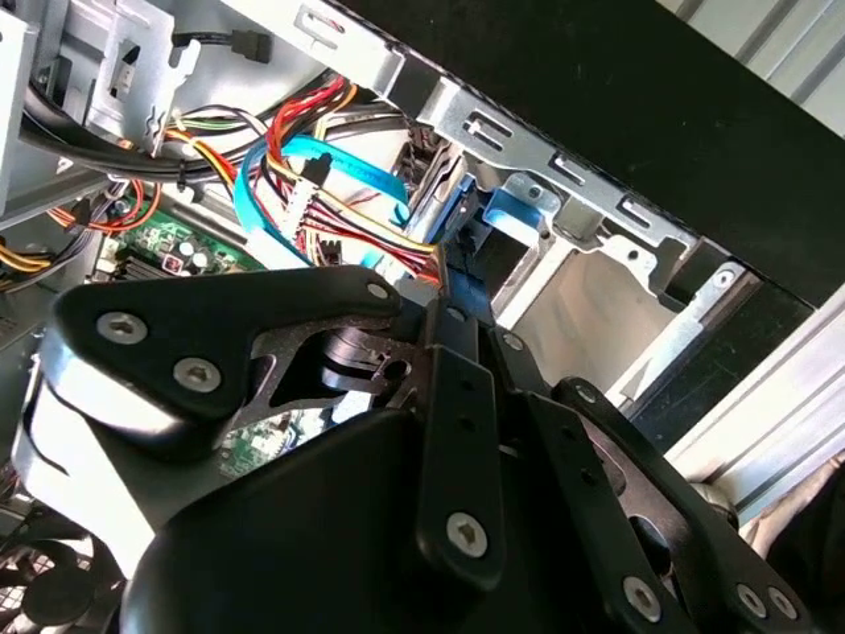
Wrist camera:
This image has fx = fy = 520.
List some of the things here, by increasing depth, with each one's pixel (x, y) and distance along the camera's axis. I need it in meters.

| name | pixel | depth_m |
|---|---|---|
| open metal computer case | [660, 225] | 0.142 |
| blue plastic latch | [505, 213] | 0.147 |
| black cable | [46, 128] | 0.202 |
| black cable | [374, 108] | 0.226 |
| black cable | [384, 123] | 0.230 |
| black cable | [181, 40] | 0.232 |
| black cable connector | [81, 211] | 0.269 |
| black cable connector | [255, 46] | 0.275 |
| green circuit board | [167, 245] | 0.315 |
| black cooling fan | [46, 584] | 0.321 |
| green circuit board | [246, 449] | 0.389 |

